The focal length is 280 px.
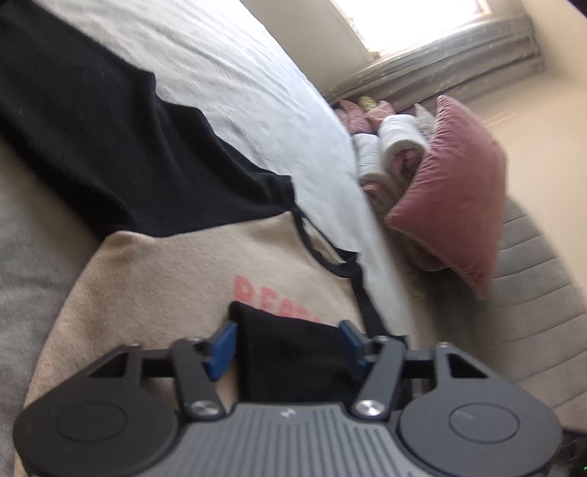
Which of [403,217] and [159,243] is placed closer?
[159,243]

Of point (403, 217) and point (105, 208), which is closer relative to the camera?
point (105, 208)

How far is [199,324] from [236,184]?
0.409ft

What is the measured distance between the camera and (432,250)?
0.724m

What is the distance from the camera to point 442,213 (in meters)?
0.678

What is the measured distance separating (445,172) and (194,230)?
74.6 centimetres

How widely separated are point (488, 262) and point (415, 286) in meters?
0.268

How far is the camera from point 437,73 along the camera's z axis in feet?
5.801

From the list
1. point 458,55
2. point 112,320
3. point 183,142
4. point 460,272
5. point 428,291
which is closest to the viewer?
point 112,320

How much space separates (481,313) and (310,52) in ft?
6.858

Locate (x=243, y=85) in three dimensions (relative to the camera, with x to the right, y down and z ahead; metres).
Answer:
(-0.074, -0.232, 0.375)

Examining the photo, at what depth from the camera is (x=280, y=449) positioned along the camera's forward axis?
0.045m

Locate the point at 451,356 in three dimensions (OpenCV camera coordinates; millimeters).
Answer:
(54, 39, 79)

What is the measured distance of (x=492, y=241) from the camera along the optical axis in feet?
2.198

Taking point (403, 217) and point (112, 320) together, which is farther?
point (403, 217)

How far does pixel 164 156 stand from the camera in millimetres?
165

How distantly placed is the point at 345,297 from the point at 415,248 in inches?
27.72

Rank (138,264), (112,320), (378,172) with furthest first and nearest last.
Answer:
(378,172), (138,264), (112,320)

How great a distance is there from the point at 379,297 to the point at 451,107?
811 millimetres

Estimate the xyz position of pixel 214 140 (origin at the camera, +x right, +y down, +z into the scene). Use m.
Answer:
(-0.062, -0.079, 0.210)

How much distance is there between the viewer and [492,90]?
178.5 centimetres

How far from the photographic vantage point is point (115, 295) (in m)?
0.101

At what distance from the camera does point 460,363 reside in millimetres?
75
